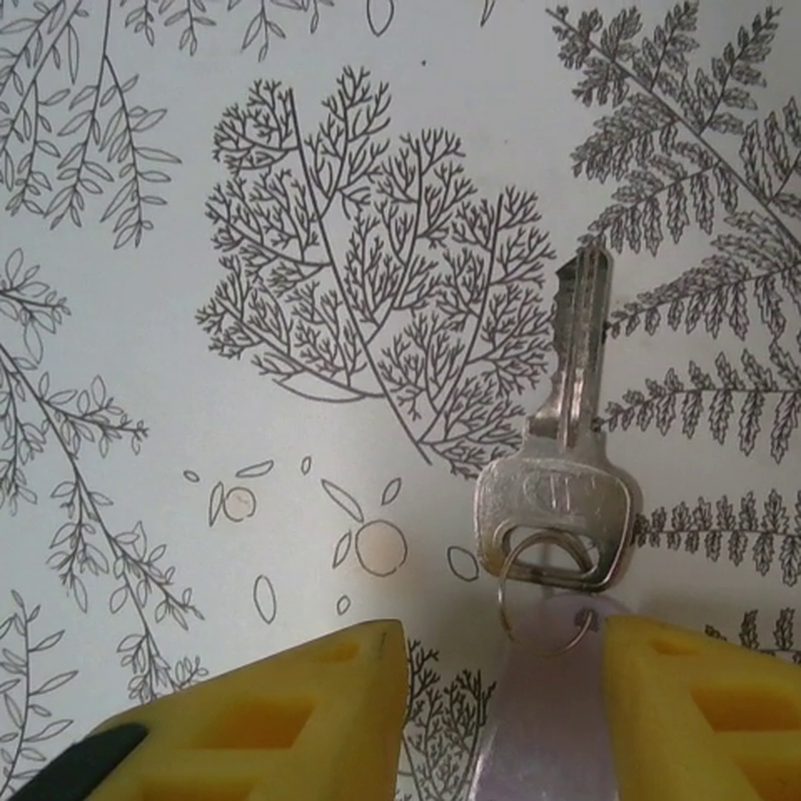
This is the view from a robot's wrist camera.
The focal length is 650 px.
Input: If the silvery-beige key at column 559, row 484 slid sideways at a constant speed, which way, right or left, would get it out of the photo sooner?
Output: right
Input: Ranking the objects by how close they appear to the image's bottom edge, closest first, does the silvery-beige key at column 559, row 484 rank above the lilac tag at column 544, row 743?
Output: no
